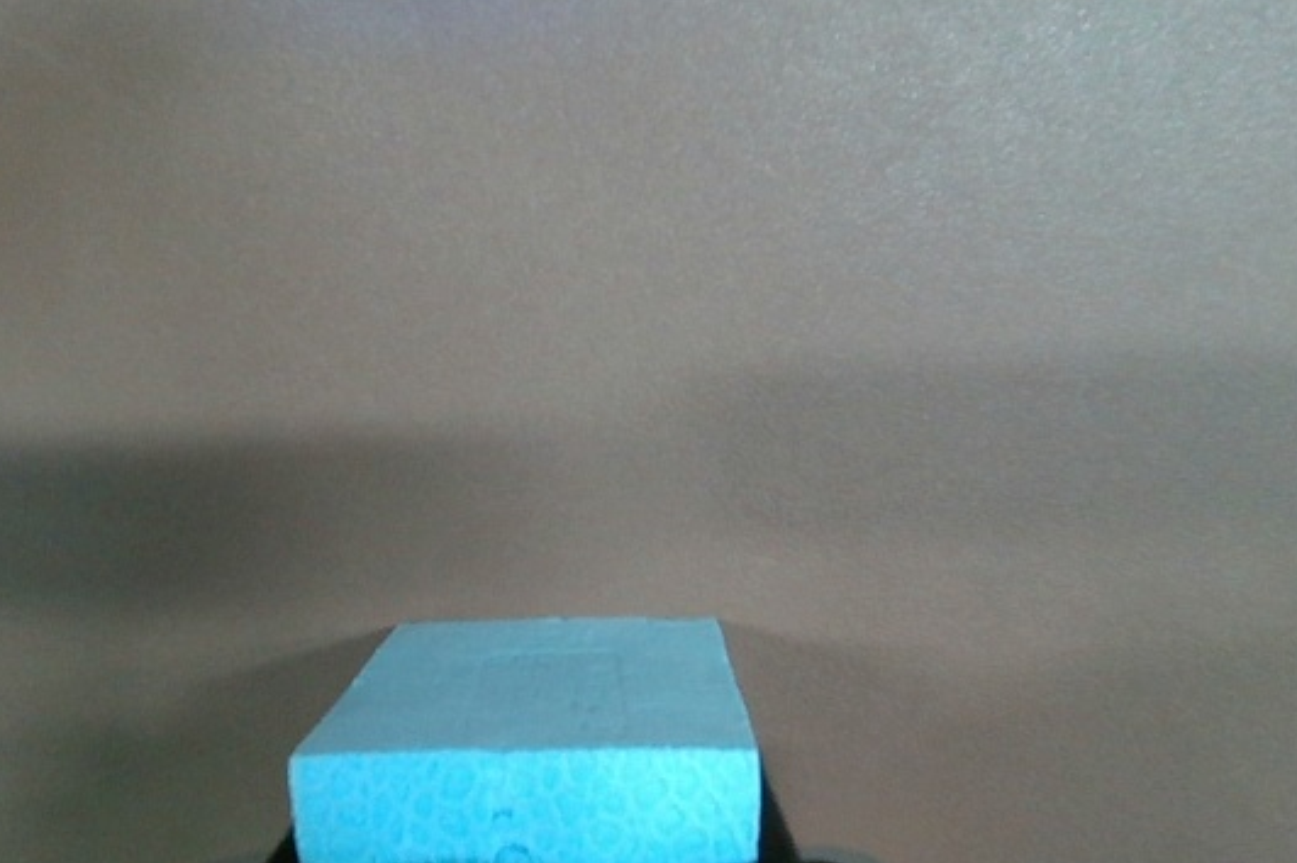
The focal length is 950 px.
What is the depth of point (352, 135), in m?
0.163
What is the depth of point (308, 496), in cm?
17.5
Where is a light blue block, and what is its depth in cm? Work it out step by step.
Location: (527, 793)
Endpoints: (296, 822), (756, 822)
Size in pixels = 756 - 296 = 460 px
Real size ≈ 5.8 cm
Distance from the camera = focal length · real size / size in pixels = 950 · 5.8 / 460 = 12.0 cm
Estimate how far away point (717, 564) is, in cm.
17.5
